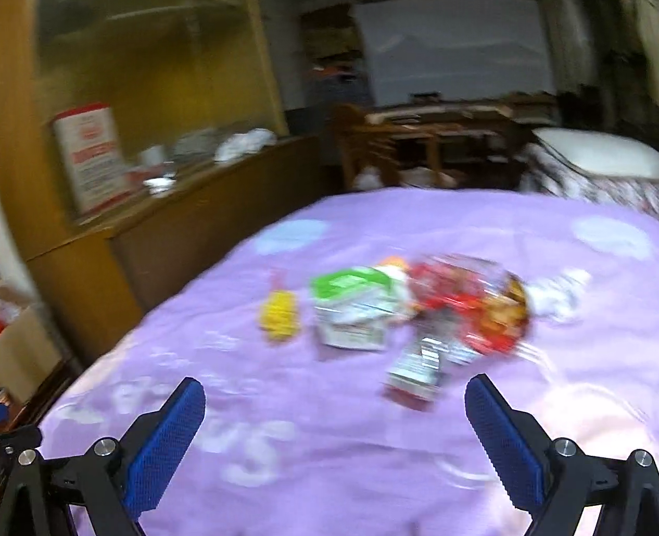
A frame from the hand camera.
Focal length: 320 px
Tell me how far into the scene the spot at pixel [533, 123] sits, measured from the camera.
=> It's about 252.9 centimeters away.
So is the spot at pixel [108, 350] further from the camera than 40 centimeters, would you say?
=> Yes.
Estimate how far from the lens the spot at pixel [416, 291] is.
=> About 28.2 centimeters from the camera.
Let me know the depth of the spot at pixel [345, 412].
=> Estimated at 24.3 centimeters.
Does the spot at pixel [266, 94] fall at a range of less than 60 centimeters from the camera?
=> No.
